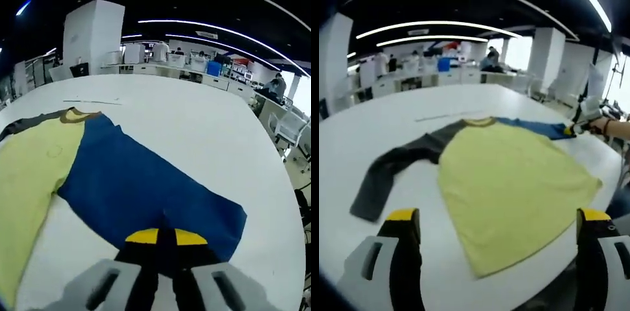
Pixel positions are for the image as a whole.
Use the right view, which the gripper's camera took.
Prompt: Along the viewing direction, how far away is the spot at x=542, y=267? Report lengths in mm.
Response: 137

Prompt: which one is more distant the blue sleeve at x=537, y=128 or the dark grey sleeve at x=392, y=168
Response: blue sleeve

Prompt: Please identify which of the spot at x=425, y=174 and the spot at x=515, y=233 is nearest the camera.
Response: spot at x=515, y=233

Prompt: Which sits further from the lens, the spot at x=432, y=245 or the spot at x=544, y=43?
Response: spot at x=544, y=43

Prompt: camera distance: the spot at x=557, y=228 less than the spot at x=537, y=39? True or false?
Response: True

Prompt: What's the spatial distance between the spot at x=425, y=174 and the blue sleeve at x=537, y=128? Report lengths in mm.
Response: 418

